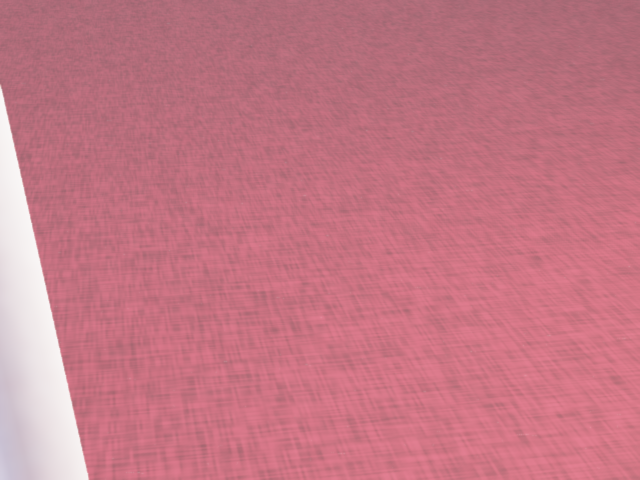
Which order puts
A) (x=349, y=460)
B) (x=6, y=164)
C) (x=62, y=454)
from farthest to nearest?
(x=349, y=460), (x=62, y=454), (x=6, y=164)

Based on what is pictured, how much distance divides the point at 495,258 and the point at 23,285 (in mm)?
1046

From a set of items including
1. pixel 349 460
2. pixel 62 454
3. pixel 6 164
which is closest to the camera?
pixel 6 164

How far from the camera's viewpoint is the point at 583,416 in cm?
106.0

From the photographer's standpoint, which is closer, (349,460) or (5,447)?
(5,447)

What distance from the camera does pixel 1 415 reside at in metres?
0.458

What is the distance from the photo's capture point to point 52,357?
1.560 feet

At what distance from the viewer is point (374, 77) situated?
8.088 ft

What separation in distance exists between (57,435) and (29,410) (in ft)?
0.065

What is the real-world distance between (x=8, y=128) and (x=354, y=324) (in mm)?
828

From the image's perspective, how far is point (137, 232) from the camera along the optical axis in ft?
5.019

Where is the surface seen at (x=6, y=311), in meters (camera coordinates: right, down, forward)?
(-0.125, 0.029, 0.451)

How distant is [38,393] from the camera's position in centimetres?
46.7

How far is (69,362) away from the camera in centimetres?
116.2

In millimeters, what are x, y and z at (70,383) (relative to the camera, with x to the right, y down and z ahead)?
(-247, 142, 1118)

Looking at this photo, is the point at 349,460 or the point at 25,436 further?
the point at 349,460

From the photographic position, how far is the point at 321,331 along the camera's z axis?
4.051ft

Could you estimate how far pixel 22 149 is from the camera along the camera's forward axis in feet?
6.279

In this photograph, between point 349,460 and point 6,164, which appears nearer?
point 6,164

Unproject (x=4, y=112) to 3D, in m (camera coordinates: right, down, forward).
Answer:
(-0.126, -0.051, 0.450)

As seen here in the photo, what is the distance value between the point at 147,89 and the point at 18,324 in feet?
6.352

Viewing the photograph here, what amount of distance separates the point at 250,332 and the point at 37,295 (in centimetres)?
77.0

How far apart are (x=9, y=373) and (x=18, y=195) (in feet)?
0.236
